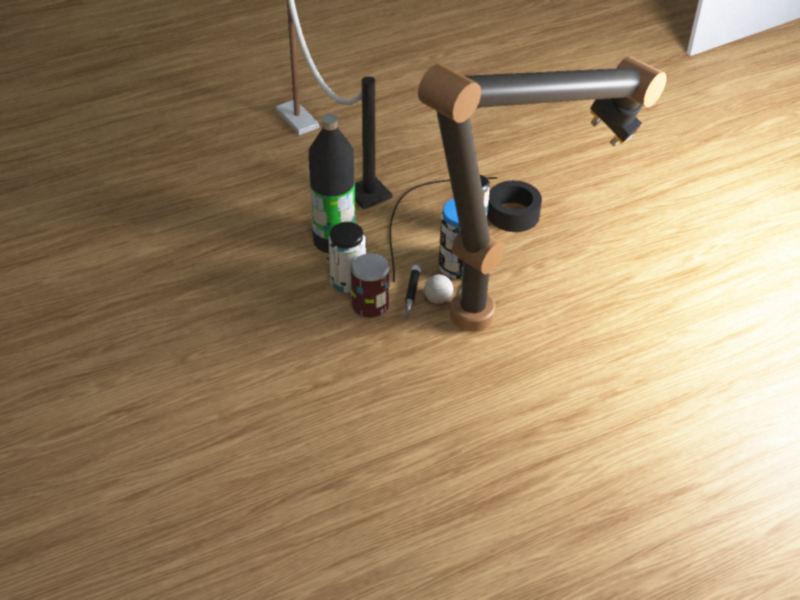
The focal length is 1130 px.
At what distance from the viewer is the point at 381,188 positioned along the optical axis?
245.7 cm

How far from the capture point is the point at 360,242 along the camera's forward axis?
217.5 cm

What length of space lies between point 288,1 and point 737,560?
1436 millimetres

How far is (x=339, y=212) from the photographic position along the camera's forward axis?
2.256m

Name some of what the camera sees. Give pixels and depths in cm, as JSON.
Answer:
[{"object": "ball", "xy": [438, 289], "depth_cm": 220.1}]

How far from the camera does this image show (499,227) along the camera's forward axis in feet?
7.849

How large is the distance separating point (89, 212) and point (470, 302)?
85.6cm

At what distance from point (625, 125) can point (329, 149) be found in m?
0.560

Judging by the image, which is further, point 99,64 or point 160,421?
point 99,64

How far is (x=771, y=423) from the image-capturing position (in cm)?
204.5

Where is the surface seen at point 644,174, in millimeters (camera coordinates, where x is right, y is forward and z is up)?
(544, 2527, 279)

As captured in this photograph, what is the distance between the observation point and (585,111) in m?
2.685

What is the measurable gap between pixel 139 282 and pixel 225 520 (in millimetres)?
601

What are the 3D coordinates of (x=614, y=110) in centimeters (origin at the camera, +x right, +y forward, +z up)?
(39.4, 208.3, 34.8)

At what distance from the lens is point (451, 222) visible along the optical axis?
2185 millimetres

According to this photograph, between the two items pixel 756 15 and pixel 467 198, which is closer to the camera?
pixel 467 198

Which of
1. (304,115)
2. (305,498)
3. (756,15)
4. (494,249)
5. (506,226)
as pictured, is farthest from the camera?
(756,15)

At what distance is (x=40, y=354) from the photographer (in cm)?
213.4
